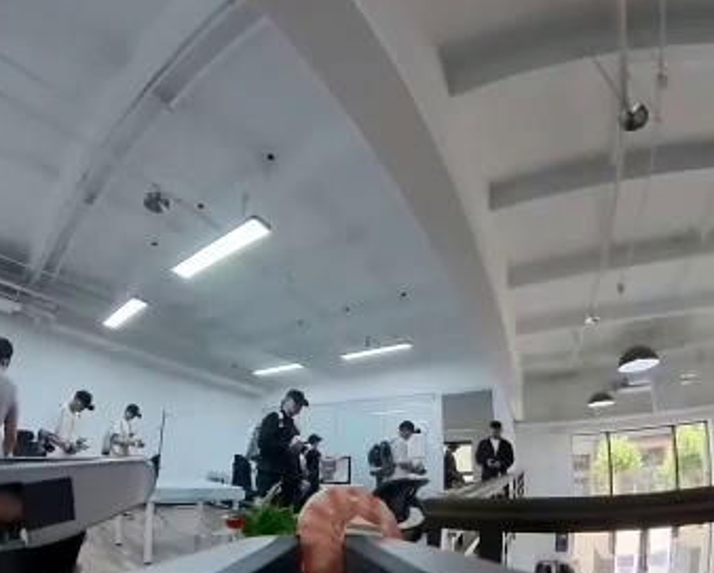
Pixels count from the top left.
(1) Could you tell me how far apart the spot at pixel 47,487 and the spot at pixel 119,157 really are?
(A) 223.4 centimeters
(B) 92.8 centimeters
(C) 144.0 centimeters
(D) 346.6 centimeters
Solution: (D) 346.6 centimeters
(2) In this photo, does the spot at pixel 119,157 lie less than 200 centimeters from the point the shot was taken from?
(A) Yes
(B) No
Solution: (B) No
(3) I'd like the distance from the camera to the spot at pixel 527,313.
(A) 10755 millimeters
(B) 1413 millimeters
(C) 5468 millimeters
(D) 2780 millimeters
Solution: (C) 5468 millimeters
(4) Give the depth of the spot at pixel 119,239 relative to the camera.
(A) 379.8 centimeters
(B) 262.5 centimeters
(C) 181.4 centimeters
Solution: (A) 379.8 centimeters
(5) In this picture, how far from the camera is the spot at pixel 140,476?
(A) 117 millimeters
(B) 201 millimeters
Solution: (A) 117 millimeters
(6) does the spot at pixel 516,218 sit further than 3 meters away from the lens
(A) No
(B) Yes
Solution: (B) Yes
